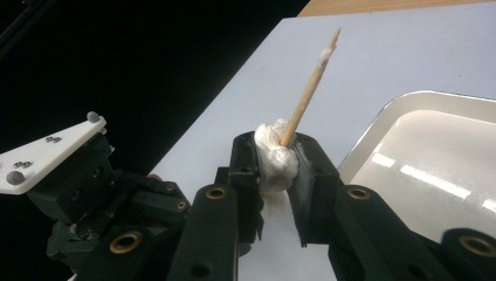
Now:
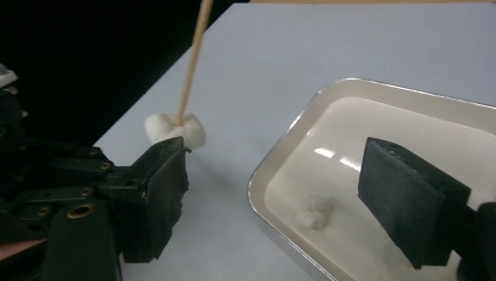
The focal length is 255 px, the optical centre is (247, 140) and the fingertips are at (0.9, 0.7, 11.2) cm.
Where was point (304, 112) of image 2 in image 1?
[371, 128]
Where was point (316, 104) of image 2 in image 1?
[383, 119]
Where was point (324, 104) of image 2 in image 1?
[392, 119]
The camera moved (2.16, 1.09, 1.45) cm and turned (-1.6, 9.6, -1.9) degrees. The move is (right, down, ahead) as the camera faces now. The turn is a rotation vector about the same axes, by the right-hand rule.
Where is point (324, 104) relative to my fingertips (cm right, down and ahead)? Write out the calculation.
Match in image 1: (392, 119)
Lens distortion: small
Without the rotation = (392, 119) rotated by (1.6, -9.6, 1.9) degrees = (341, 117)
Shift in x = 341 - 324 = 17 px
Pixels from centre = 341 - 247 = 94 px
Depth = (focal length * move right - pixels from centre * move ahead) / shift = (255 * 2.16 - 94 * 1.45) / 17 = (550.8 - 136.3) / 17 = 414.5 / 17 = 24.4 cm
Right of the camera = (x - centre x) * depth / focal length = (324 - 247) * 24.4 / 255 = 7.4 cm
Down from the camera = (y - centre y) * depth / focal length = (104 - 140) * 24.4 / 255 = -3.4 cm
Offset = (right, down, depth) - fingertips = (7.4, -3.4, 24.4) - (0.9, 0.7, 11.2) = (6.5, -4.1, 13.2) cm
Would the fingertips close on that exact spot? no
